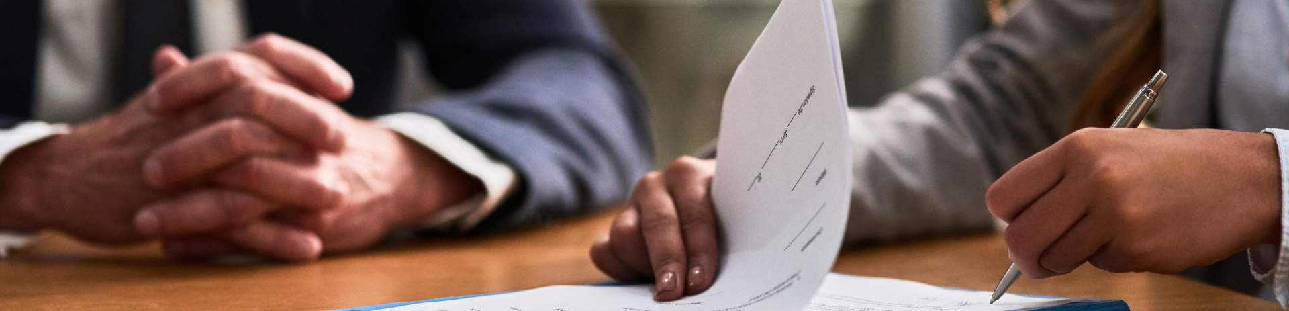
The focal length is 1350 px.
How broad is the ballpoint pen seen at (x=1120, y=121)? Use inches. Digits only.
0.4
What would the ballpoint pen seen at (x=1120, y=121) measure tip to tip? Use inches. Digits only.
5.1
